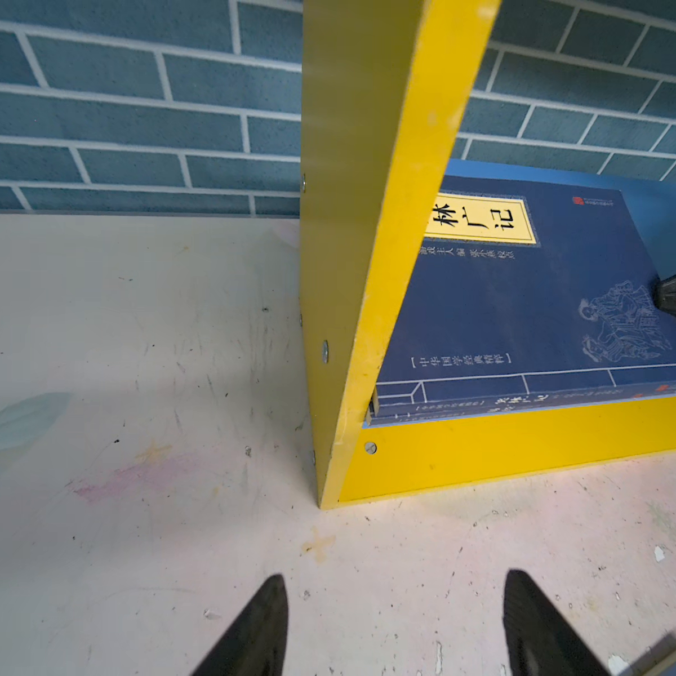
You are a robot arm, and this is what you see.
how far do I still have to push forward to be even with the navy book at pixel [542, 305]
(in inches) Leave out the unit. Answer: 4.9
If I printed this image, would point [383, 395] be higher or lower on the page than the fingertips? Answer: higher
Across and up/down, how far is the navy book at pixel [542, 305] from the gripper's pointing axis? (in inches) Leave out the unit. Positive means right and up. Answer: (3.1, 1.1)
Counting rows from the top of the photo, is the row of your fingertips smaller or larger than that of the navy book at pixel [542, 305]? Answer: larger
